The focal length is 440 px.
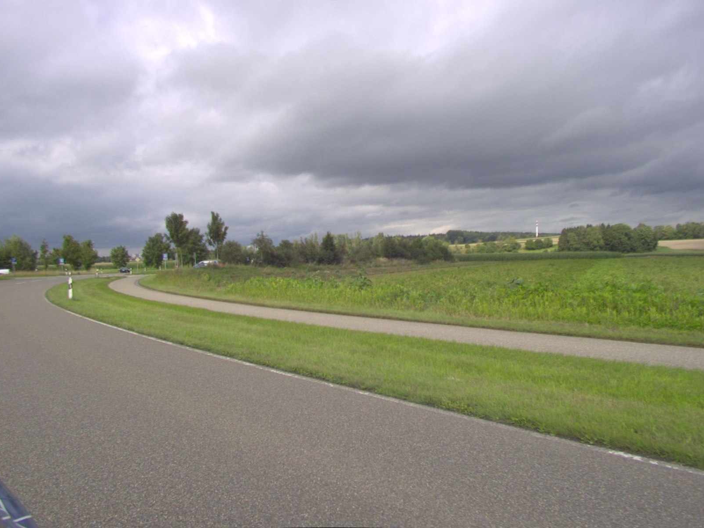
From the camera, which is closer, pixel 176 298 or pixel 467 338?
pixel 467 338

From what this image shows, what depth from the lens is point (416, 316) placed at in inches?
514

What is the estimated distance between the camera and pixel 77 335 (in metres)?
10.2

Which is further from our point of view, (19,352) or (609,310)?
(609,310)

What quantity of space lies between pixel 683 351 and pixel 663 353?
21.3 inches

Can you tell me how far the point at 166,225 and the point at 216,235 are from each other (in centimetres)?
818

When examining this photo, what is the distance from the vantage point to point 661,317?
9.86 m

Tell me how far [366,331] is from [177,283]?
24.7 metres

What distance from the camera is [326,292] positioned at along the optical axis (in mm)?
17653

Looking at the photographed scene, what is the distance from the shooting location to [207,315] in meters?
14.5

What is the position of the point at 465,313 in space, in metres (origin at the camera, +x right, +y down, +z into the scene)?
(3.29, 1.38, 12.97)

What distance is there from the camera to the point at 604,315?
10489mm

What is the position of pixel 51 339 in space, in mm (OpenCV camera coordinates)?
(-6714, 1628, 9537)

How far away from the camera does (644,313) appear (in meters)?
10.9

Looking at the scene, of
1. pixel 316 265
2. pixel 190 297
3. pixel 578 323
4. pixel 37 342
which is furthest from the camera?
pixel 316 265

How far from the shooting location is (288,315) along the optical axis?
1482cm

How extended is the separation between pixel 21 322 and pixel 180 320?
4764mm

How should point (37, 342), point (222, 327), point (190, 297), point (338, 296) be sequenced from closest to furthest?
point (37, 342), point (222, 327), point (338, 296), point (190, 297)

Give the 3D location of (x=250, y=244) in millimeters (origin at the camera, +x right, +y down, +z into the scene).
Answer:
(-15270, -2868, 65360)

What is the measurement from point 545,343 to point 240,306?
1319 cm

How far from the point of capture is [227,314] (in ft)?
50.8

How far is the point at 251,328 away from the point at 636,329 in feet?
29.4

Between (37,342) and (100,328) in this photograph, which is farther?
(100,328)
